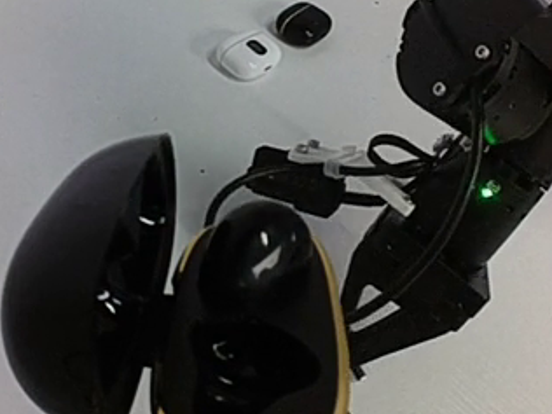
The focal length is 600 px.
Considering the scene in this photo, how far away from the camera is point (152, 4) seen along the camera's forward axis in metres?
0.534

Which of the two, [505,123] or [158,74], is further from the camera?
[158,74]

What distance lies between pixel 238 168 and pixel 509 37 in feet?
0.835

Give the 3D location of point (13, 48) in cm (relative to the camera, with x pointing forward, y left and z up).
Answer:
(46.1, 22.5, 13.2)

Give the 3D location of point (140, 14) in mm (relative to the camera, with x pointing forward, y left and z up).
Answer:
(522, 126, 177)

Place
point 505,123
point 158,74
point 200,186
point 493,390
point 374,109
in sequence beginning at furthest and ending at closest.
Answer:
point 374,109
point 158,74
point 200,186
point 493,390
point 505,123

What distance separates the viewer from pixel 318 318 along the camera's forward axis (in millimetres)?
84

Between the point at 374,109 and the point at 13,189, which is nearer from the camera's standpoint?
the point at 13,189

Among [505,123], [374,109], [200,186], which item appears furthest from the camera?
[374,109]

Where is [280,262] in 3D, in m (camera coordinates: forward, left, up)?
(0.086, -0.001, -0.008)

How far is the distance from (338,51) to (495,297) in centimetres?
27.4

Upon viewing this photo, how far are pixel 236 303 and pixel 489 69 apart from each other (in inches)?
7.14

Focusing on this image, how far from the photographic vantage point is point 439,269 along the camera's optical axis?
0.281 meters

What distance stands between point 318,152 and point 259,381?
25.8cm

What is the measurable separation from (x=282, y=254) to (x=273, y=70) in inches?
17.56

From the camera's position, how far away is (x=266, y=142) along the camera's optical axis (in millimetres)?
462

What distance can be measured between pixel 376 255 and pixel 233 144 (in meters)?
0.194

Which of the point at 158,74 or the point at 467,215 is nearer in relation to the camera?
the point at 467,215

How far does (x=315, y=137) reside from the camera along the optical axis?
1.565 ft

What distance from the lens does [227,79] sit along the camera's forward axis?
1.627ft

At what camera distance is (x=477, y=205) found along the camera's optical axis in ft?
0.941

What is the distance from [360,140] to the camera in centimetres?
48.6

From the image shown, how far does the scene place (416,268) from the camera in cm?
27.9
